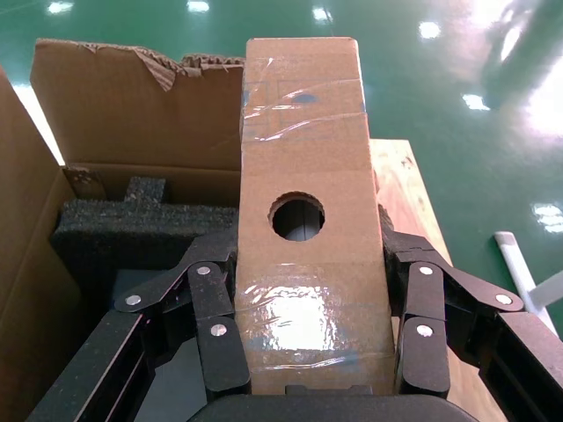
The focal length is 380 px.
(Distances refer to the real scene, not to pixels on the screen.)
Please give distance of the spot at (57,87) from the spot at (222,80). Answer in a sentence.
They're about 6.1 inches apart.
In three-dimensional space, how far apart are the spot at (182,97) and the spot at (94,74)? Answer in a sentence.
It's about 3.2 inches.
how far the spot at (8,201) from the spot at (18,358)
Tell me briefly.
Just about 5.7 inches.
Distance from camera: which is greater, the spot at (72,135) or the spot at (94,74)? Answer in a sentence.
The spot at (72,135) is deeper.
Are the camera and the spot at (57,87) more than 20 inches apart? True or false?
False.
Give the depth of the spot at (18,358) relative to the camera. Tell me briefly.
Roughly 13.8 inches from the viewpoint.
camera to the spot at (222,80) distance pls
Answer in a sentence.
The depth is 14.4 inches.
